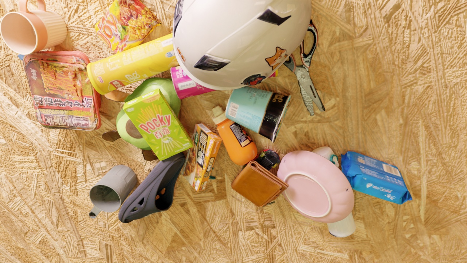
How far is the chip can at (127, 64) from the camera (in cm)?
70.9
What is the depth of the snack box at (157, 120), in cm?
72.9
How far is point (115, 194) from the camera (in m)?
0.837
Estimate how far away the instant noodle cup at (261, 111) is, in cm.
72.6
